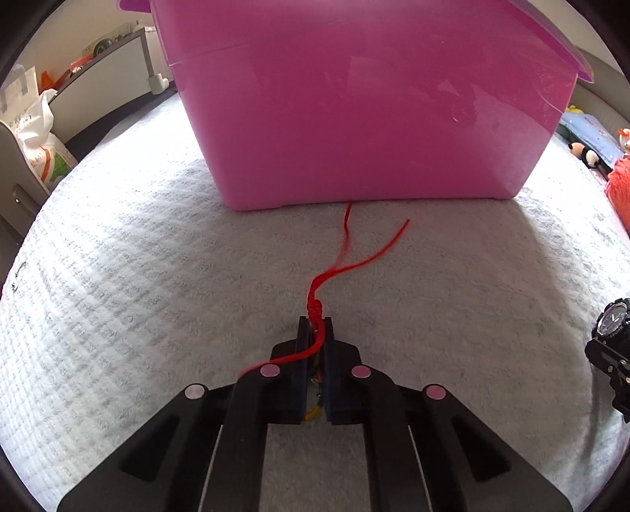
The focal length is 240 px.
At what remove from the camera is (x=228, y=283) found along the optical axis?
0.140 metres

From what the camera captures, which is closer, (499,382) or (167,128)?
(499,382)

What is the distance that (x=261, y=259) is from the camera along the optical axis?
0.492 feet

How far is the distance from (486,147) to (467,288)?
0.354ft

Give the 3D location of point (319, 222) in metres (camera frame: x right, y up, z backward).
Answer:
(0.003, 0.029, -0.168)

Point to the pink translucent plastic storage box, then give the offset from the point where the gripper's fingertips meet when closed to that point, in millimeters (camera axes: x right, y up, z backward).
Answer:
(354, 118), offset (23, 116, 13)

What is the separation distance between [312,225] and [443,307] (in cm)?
10.2

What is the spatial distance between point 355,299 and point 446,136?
0.123 metres

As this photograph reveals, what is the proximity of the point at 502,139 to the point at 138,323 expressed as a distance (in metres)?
0.289

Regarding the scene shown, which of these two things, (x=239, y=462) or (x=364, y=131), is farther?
(x=364, y=131)

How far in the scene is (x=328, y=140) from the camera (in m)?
0.130

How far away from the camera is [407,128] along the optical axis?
0.403 feet

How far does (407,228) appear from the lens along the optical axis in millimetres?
163

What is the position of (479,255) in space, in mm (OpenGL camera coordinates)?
(121, 6, -147)

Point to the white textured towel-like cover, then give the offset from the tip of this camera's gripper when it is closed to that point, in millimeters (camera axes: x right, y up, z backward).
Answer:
(138, 276), offset (-130, 26, -13)

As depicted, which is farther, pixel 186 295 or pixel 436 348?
pixel 186 295

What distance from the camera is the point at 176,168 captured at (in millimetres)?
230

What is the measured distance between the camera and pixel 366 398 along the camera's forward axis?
6.9 centimetres

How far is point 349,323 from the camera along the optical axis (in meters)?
0.123

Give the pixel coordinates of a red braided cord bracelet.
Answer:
(316, 311)
